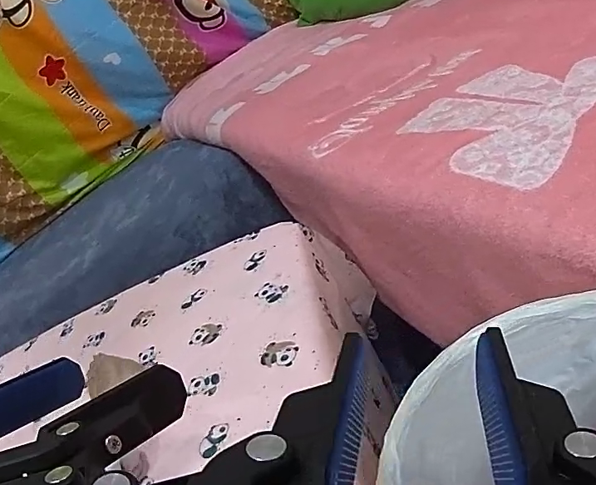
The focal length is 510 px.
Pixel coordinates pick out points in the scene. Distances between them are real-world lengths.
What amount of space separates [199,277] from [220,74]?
2.338 ft

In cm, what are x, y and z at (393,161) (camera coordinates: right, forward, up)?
(9.3, 49.9, 8.0)

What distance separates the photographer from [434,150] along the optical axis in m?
0.477

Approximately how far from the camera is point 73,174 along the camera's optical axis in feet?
3.630

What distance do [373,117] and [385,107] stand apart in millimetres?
30

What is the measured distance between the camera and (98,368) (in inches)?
16.93

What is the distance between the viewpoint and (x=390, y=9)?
115.3cm

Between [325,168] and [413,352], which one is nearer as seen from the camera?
[325,168]

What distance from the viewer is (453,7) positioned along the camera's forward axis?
0.890 meters

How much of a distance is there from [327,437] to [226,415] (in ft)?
1.076

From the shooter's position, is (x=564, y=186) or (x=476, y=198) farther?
(x=476, y=198)

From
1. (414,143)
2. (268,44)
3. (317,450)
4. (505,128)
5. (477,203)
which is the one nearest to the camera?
(317,450)

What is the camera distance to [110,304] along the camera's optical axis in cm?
63.5

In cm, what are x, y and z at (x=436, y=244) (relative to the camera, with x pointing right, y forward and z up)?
(12.5, 45.5, -0.2)

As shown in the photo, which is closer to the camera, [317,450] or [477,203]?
[317,450]

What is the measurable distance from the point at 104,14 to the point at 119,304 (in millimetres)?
720

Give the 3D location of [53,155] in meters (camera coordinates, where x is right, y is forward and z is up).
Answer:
(-0.557, 1.054, 0.182)

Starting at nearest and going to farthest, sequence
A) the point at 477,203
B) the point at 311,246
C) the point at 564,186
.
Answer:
the point at 564,186
the point at 477,203
the point at 311,246

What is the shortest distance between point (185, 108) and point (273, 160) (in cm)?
47.3

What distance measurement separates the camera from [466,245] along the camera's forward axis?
1.363 feet

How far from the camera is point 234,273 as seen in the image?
1.826 feet

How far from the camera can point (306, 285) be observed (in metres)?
0.488

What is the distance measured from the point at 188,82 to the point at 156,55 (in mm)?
111
